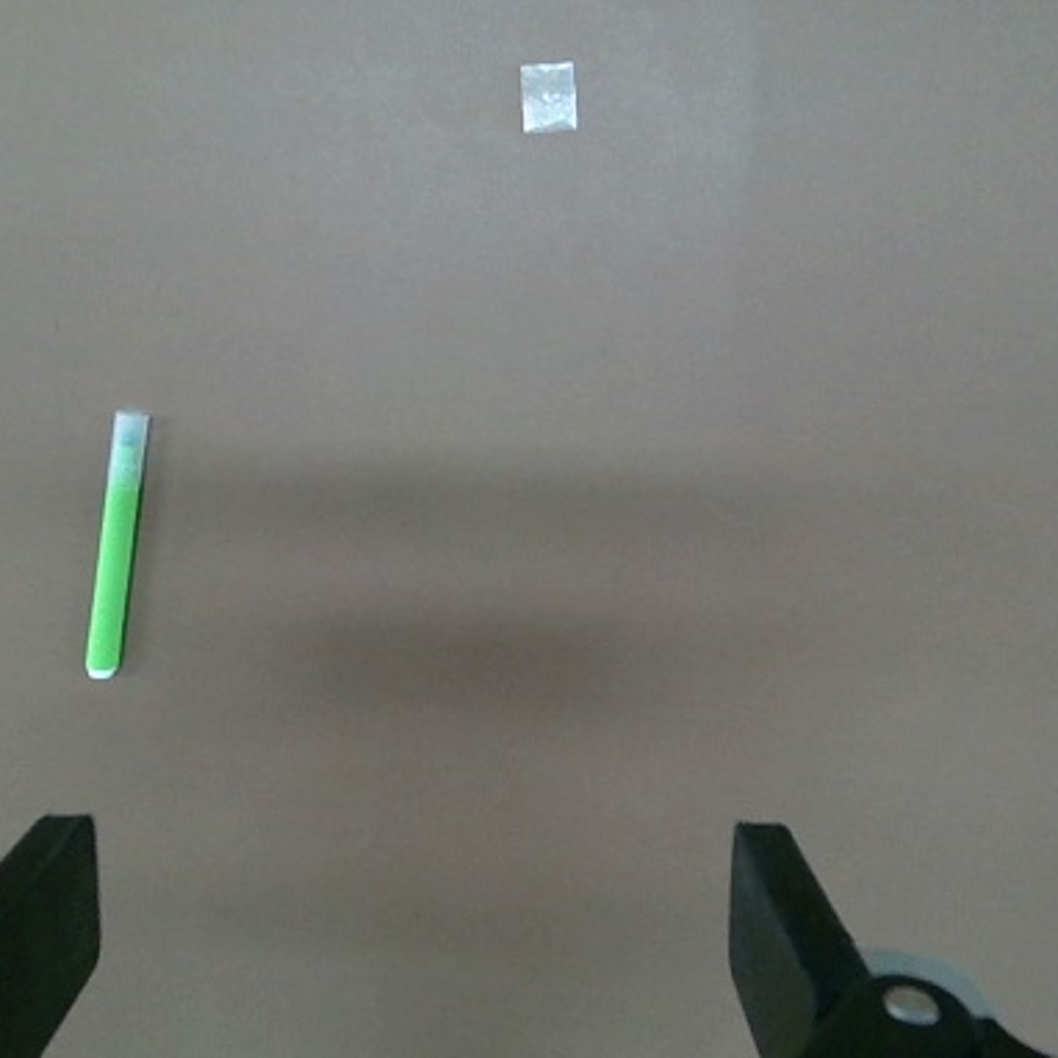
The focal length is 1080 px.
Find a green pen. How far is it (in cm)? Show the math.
Location: (128, 425)
Edges: (101, 678), (132, 411)
Size in the image = √((132 - 101)² + (678 - 411)²) = 269 px
Actual size ≈ 13.3 cm
Distance from the camera = focal length × actual size / size in the image = 1080 × 13.3 / 269 = 53.4 cm
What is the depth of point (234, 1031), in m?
0.560
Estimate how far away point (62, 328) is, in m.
0.505
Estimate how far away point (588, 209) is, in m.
0.492
